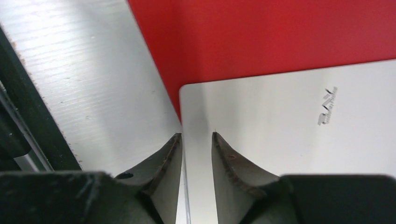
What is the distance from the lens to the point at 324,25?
0.563ft

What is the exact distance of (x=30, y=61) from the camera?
13.6cm

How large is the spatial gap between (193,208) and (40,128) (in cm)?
17.2

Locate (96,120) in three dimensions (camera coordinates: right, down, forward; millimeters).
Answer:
(-83, 6, 165)

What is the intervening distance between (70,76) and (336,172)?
335 mm

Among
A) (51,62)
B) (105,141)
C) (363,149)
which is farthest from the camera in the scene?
(363,149)

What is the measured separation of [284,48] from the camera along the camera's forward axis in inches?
6.73

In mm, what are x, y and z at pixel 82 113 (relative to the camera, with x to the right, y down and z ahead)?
(-92, 0, 159)

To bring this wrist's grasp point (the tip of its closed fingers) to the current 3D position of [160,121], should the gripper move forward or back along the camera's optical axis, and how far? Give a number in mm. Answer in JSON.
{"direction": "forward", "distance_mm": 30}

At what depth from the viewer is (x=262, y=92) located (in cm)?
18.5

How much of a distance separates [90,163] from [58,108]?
2.18 inches

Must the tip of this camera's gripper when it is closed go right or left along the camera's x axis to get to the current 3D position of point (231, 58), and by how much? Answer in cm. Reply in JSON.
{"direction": "right", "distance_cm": 2.8}

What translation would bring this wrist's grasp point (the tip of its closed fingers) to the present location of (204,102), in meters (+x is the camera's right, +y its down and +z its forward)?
(0.007, -0.028, 0.024)

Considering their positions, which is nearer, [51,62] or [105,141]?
[51,62]

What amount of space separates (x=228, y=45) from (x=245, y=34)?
1.6cm

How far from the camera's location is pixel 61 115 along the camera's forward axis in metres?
0.156

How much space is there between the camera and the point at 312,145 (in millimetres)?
247

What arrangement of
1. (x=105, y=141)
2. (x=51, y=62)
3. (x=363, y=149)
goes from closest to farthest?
1. (x=51, y=62)
2. (x=105, y=141)
3. (x=363, y=149)

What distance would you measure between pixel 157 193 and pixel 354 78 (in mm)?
237

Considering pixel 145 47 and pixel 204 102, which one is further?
pixel 204 102

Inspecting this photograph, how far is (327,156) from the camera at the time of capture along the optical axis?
26.3 centimetres

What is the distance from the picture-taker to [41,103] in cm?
15.0

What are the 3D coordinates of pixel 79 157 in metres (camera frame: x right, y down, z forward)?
(-0.103, 0.038, 0.173)

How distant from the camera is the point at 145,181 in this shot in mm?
64

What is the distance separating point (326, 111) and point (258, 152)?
8.9 cm

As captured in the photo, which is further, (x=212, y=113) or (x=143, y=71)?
(x=212, y=113)

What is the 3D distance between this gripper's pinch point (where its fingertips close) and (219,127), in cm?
4.8
